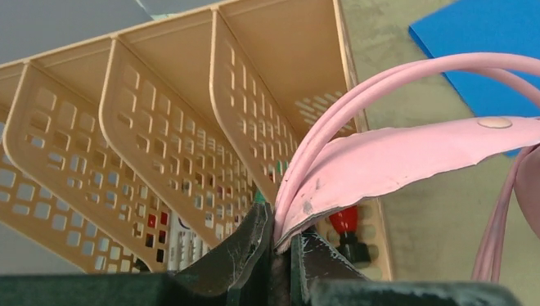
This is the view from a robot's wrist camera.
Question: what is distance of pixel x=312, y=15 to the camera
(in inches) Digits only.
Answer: 9.8

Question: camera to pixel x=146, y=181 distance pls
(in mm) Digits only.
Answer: 269

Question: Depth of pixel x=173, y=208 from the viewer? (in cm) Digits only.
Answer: 29.3

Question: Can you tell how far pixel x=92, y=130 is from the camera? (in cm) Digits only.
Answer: 33.9

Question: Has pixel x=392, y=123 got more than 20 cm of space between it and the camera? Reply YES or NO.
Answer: YES

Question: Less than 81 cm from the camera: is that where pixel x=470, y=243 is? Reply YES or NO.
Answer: YES

